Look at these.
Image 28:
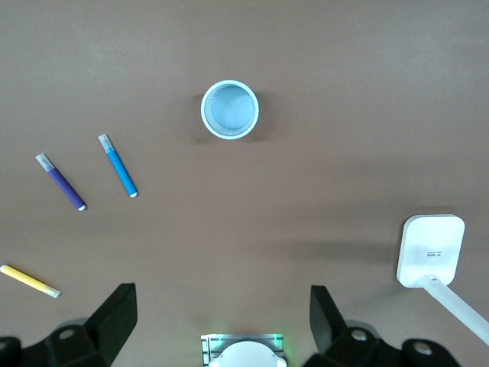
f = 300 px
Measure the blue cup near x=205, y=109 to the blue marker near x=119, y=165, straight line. I'd say 22.8 centimeters.
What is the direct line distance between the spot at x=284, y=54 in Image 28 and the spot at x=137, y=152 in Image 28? approx 33.1 centimeters
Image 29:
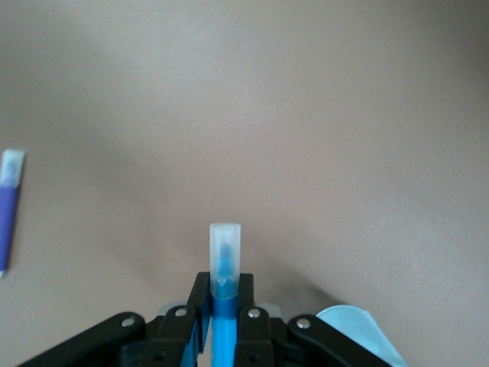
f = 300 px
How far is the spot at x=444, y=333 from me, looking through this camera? The spot at x=444, y=333 sits about 31.0 centimeters away.
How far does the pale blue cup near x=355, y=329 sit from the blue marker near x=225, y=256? Close to 19.0 centimeters.
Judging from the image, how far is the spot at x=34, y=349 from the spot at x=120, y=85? 29.6 centimeters
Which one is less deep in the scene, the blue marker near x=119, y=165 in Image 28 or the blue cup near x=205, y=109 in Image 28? The closer one is the blue cup.
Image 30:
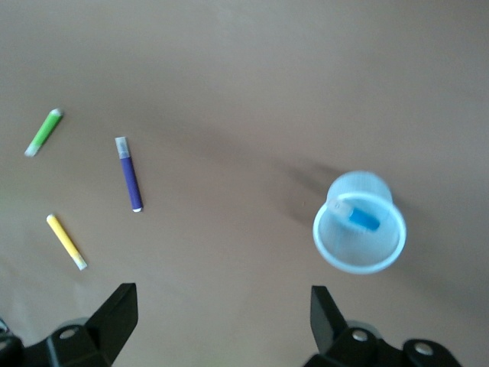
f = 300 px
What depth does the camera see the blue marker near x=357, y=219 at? Around 32.0 centimeters.
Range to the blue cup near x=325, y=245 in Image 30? 32.5 centimeters or so.
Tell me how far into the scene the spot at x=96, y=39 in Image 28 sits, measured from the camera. 51.9 centimeters from the camera.
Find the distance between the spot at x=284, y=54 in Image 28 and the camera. Somewhere near 52.5 centimeters.
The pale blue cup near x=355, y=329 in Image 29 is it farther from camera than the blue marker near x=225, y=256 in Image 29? yes
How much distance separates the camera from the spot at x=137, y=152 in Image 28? I'd estimate 57.7 centimeters.
